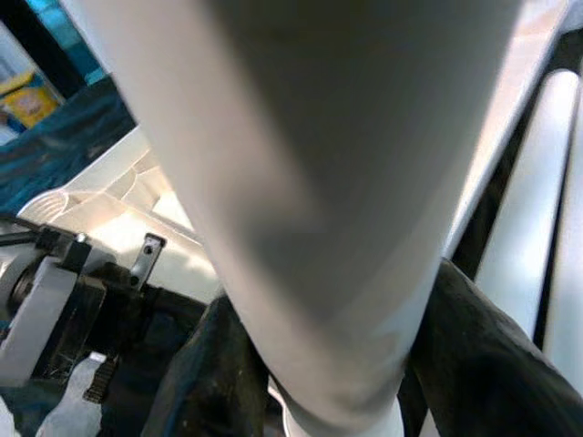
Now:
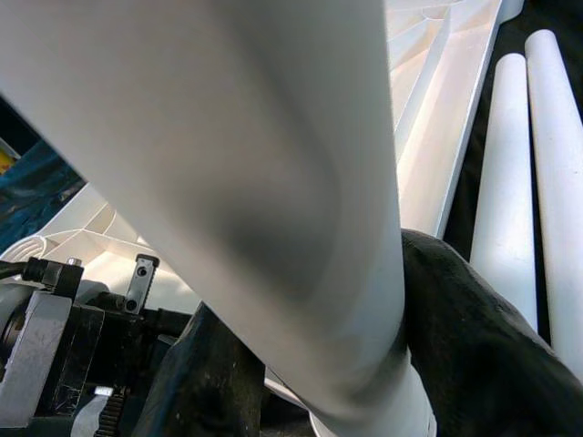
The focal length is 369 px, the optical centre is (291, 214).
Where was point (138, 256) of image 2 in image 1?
[147, 234]
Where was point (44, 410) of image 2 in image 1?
[39, 374]
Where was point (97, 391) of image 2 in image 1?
[92, 356]
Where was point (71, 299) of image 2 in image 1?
[77, 274]
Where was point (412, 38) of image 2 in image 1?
hidden
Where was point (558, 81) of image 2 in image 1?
out of view
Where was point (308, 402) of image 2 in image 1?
on the gripper
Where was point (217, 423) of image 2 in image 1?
on the gripper
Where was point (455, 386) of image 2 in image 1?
on the gripper
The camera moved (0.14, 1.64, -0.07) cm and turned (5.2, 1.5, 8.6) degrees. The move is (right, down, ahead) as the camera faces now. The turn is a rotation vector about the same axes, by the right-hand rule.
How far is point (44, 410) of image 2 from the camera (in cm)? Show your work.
Same point in image 1: (39, 374)
Lens distortion: small
Corrected for the turn = (39, 374) rotated by (-5.2, -1.5, -8.6) degrees = (43, 459)
Shift in y = 459 - 410 = 49 px
Pixels from centre = 459 - 214 = 245 px
Depth = (focal length * move down - pixels from centre * move ahead) / shift = (369 * 1.64 - 245 * (-0.07)) / 49 = (605.16 - (-17.15)) / 49 = 622.31 / 49 = 12.7 cm
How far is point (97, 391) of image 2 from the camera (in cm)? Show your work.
Same point in image 1: (92, 356)
Lens distortion: small
Corrected for the turn = (92, 356) rotated by (-5.2, -1.5, -8.6) degrees = (98, 429)
Shift in y = 429 - 391 = 38 px
Pixels from centre = 429 - 214 = 215 px
Depth = (focal length * move down - pixels from centre * move ahead) / shift = (369 * 1.64 - 215 * (-0.07)) / 38 = (605.16 - (-15.05)) / 38 = 620.21 / 38 = 16.3 cm
